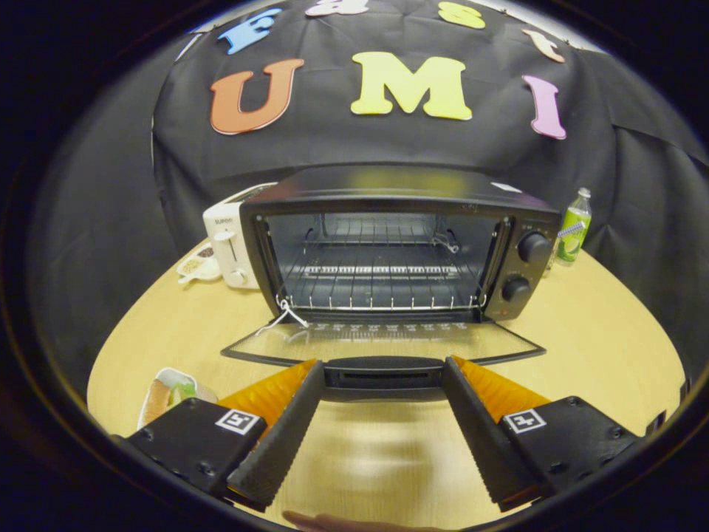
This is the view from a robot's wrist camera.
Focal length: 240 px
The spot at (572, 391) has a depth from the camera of 15 centimeters.
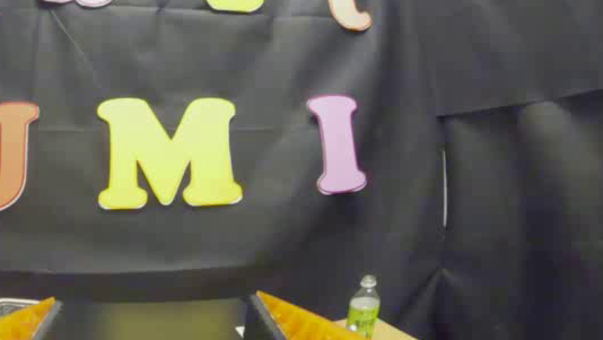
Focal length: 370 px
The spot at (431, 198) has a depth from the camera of 117 centimeters.
